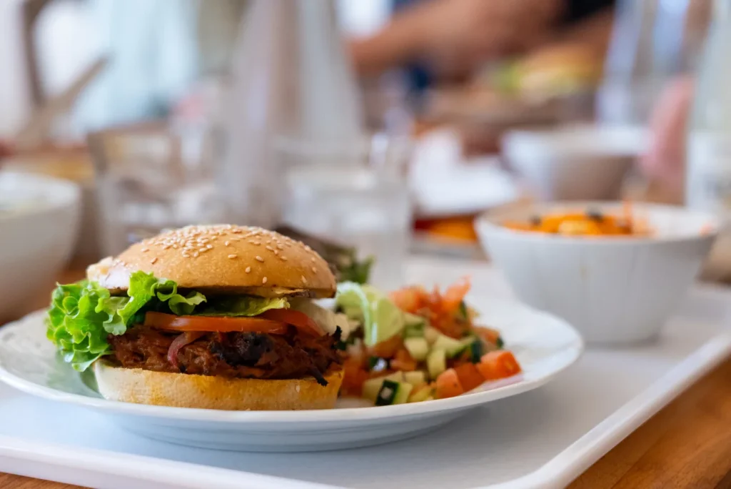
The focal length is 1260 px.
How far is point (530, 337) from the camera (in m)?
0.652
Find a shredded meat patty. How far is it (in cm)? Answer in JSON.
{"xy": [230, 354], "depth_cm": 53.5}
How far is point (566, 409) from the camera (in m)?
0.593
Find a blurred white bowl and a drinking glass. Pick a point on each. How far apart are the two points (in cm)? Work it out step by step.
Blurred white bowl: pixel (603, 268), depth: about 69.4 cm
Drinking glass: pixel (350, 197), depth: about 84.6 cm
Difference across the image: about 14.8 cm
Depth difference = 84.6 - 69.4 = 15.2 cm
Straight-line distance = sqrt(difference across the image^2 + depth difference^2) = sqrt(14.8^2 + 15.2^2) = 21.2 cm
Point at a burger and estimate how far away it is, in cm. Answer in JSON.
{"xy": [207, 322], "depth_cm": 53.7}
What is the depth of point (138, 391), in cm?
54.1
